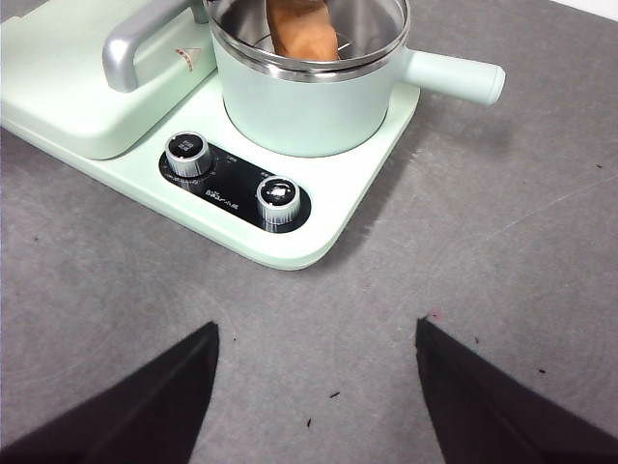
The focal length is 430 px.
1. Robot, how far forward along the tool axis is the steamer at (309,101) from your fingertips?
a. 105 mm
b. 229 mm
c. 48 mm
b
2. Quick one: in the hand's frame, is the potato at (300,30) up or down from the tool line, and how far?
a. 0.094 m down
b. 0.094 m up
b
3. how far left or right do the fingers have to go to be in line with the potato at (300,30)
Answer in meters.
0.013 m to the left.
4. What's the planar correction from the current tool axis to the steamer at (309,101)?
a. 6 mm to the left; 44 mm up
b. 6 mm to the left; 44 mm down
a
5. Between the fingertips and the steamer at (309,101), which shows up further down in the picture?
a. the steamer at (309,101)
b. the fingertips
b
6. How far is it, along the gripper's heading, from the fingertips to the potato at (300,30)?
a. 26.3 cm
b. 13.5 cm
a
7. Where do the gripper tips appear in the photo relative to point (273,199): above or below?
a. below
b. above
a
